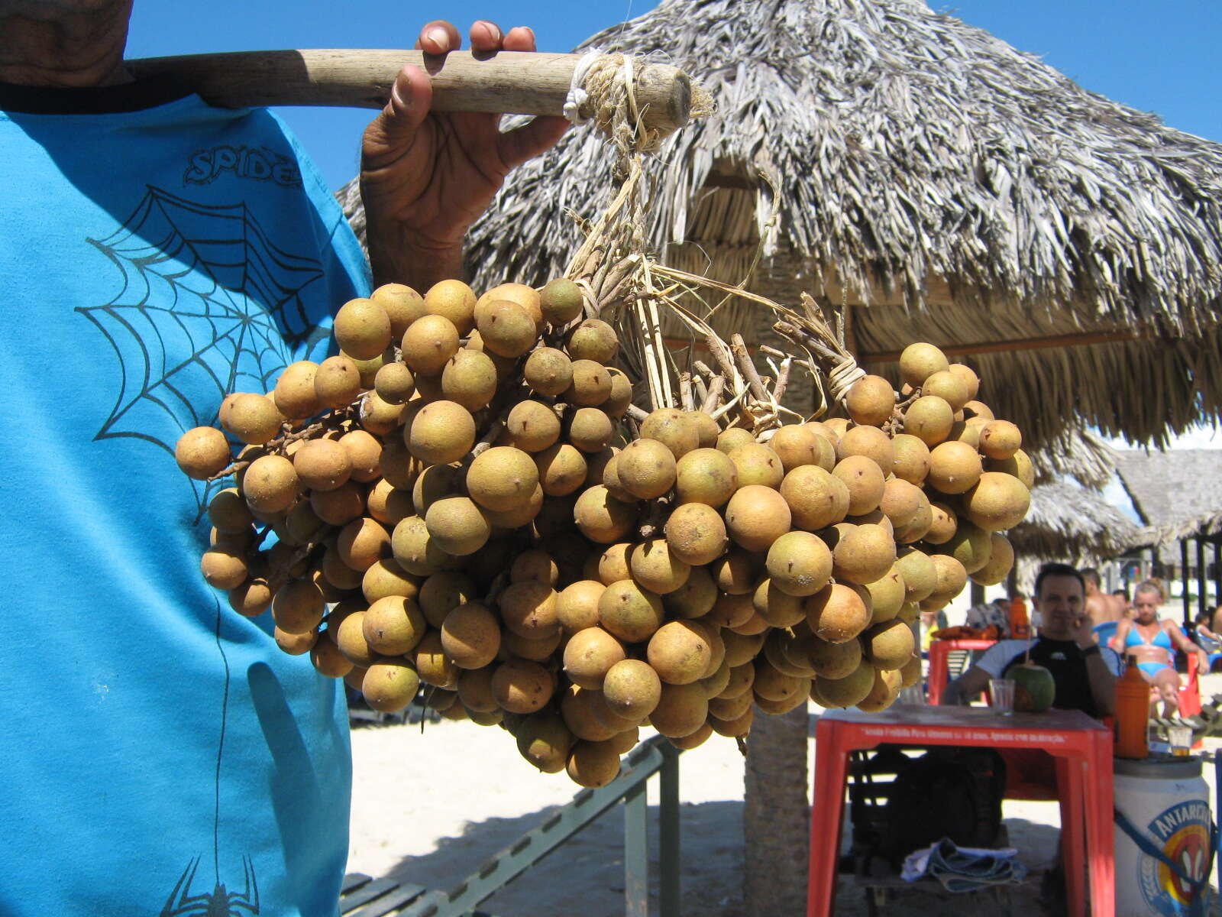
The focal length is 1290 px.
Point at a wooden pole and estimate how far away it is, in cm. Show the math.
Position in the image: (380, 72)
Opposite edges: (126, 63), (688, 92)
Size in the image = √((688 − 126)² + (92 − 63)²) = 563 px
Real size ≈ 34.8 cm
Depth = focal length × real size ÷ size in the image = 1290 × 34.8 ÷ 563 = 79.7 cm
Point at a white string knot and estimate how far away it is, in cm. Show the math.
Position in the image: (580, 87)
Opposite edges: (572, 122), (592, 48)
Size in the image = √((592 − 572)² + (122 − 48)²) = 77 px
Real size ≈ 4.4 cm
Depth = focal length × real size ÷ size in the image = 1290 × 4.4 ÷ 77 = 73.7 cm
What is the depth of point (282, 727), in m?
0.781
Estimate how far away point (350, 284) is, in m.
0.876
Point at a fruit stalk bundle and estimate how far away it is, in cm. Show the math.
Position in the image: (599, 523)
Opposite edges: (183, 468), (1008, 548)
Size in the image = √((1008 − 183)² + (548 − 468)²) = 829 px
Real size ≈ 39.1 cm
Depth = focal length × real size ÷ size in the image = 1290 × 39.1 ÷ 829 = 60.8 cm
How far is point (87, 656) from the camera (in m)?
0.716
